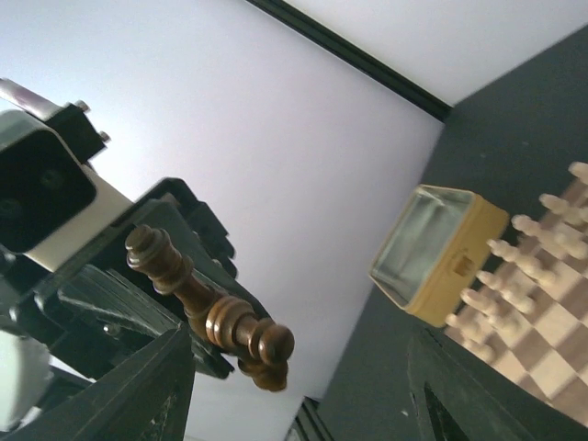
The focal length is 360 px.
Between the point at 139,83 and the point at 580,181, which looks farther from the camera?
the point at 139,83

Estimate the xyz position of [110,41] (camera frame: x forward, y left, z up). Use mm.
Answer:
(736, 372, 372)

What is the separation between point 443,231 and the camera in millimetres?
591

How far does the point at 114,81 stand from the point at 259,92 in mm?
300

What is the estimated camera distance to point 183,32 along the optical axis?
2.517ft

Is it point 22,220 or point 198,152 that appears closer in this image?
point 22,220

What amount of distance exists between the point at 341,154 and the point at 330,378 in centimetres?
49.4

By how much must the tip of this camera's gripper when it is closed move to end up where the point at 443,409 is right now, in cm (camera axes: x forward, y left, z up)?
(-1.7, -3.1, -0.8)

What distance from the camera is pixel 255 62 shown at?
2.610 feet

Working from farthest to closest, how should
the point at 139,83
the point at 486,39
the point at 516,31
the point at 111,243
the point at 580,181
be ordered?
1. the point at 139,83
2. the point at 486,39
3. the point at 516,31
4. the point at 580,181
5. the point at 111,243

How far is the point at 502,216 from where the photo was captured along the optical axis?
45.5 cm

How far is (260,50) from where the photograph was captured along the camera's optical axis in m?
0.80

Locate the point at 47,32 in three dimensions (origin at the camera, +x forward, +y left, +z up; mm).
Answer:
(714, 488, 380)

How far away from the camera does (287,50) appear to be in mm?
812

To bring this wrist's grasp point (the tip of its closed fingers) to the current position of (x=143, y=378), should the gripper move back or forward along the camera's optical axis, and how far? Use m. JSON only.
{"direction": "back", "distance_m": 0.029}

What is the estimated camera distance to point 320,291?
2.581 ft

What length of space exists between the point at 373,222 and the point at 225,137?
380 millimetres

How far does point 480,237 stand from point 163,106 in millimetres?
644

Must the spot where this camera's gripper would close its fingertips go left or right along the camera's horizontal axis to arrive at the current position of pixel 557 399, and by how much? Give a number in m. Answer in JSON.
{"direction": "right", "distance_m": 0.204}

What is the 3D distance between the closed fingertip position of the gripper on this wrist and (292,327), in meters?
0.70

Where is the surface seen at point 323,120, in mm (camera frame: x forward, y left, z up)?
(818, -76, 229)

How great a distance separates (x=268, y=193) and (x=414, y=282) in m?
0.35

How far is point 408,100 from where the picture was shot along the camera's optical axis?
2.818 feet

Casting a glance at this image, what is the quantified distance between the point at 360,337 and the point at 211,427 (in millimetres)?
359

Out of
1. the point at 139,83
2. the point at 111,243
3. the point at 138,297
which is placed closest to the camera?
the point at 138,297

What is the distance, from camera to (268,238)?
774 mm

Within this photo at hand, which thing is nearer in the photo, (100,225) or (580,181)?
(100,225)
